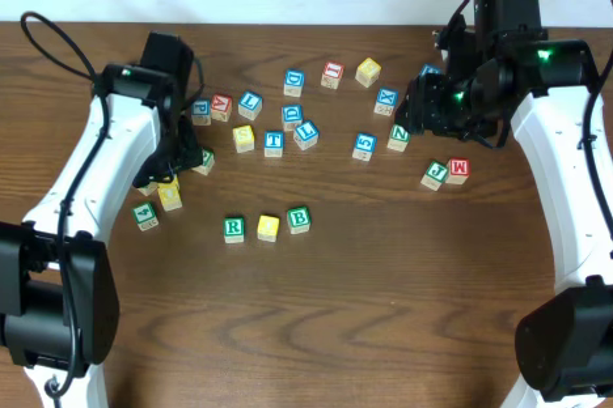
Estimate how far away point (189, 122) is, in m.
0.797
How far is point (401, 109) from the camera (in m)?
0.771
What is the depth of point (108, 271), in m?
0.500
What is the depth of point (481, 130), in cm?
71.2
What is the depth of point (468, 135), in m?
0.714
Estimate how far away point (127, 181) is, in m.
0.574
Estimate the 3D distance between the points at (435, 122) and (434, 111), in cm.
1.2
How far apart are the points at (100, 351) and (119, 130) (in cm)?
20.5
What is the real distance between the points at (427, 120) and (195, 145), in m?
0.297
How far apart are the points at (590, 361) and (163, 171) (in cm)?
53.0
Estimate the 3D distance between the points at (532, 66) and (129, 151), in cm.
36.9
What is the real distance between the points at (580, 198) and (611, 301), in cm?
8.6
